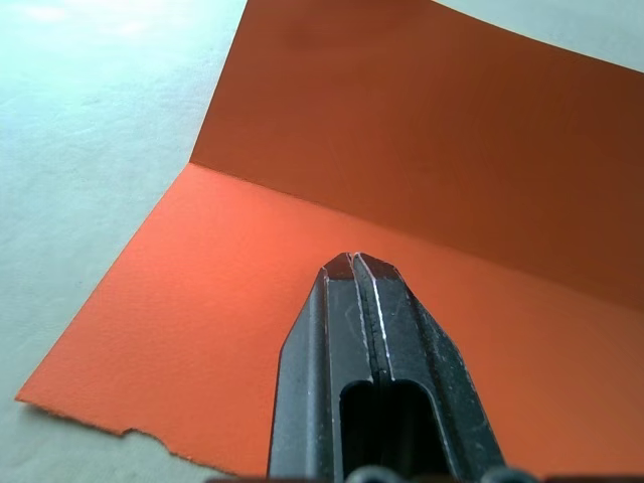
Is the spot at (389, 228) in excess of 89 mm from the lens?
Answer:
Yes.
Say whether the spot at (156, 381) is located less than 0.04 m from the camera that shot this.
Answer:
No.
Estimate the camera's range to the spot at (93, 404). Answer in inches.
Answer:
Roughly 3.1 in.
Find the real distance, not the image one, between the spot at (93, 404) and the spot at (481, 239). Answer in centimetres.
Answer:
Roughly 10.5 cm.
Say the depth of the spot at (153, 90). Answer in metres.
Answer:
Roughly 0.142 m.
